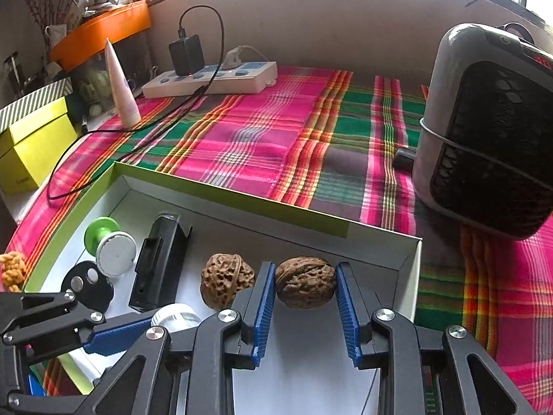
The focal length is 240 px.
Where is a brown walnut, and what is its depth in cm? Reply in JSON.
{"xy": [303, 281], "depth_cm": 10.5}
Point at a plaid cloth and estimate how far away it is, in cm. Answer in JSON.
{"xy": [314, 141], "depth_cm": 21.5}
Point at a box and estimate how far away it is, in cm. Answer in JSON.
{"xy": [305, 388], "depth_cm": 9.5}
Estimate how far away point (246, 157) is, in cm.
20.7
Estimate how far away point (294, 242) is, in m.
0.145
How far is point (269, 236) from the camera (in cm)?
15.0
